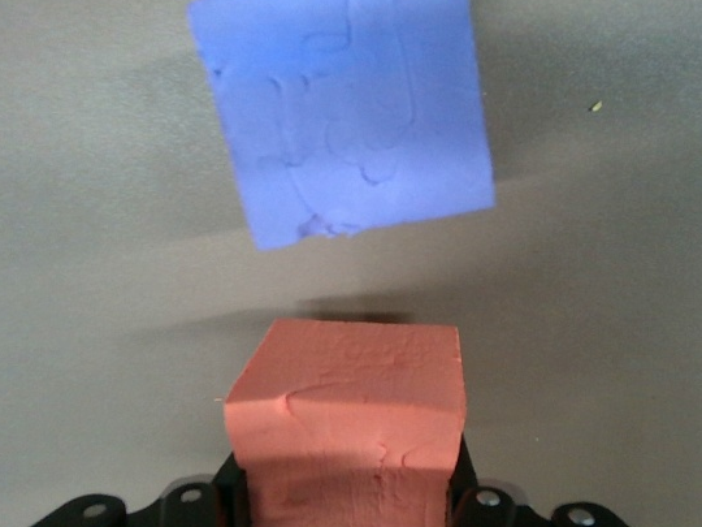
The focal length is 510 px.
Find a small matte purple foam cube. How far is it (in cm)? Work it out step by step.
Position in the image: (345, 98)
Edges: (221, 123), (478, 74)
Apparent size = √((478 - 221)² + (123 - 74)²) = 262 px
Actual size ≈ 5.9 cm
Depth = focal length × actual size / apparent size = 510 × 5.9 / 262 = 11.5 cm
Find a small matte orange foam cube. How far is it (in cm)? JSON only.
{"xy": [350, 463], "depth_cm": 12.6}
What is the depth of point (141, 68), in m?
0.166
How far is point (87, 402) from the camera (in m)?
0.209
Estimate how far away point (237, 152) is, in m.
0.117
